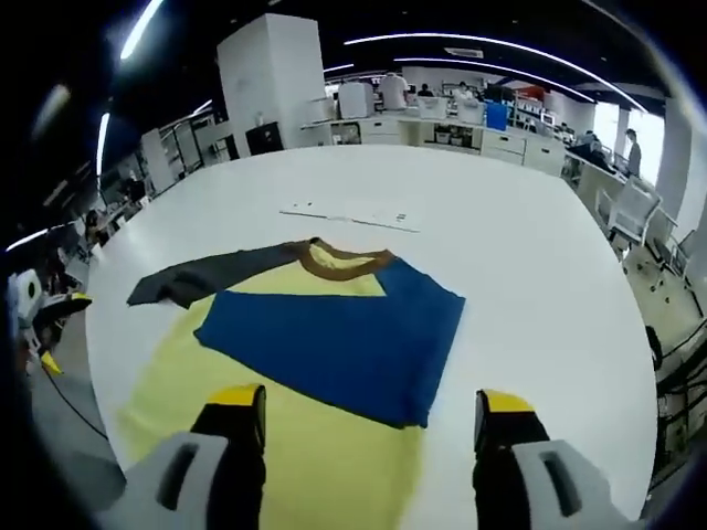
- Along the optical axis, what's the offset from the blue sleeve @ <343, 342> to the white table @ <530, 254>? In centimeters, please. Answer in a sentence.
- The white table @ <530, 254> is farther by 7.3 centimetres.
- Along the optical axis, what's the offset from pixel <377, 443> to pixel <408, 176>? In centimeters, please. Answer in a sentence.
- Pixel <408, 176> is farther by 38.4 centimetres.
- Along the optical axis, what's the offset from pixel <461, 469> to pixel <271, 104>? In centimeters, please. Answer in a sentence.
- Pixel <271, 104> is farther by 185.5 centimetres.
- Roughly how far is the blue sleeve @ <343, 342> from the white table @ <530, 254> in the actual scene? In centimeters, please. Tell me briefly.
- 30.8 centimetres or so.
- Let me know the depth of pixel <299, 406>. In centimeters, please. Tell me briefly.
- 18.0 centimetres, roughly.
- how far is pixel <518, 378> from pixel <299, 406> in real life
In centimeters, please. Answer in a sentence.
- The distance is about 20.3 centimetres.
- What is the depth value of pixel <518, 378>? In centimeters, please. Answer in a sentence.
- I'd say 17.0 centimetres.
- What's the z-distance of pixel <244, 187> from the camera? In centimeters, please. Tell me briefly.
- 65.0 centimetres from the camera.
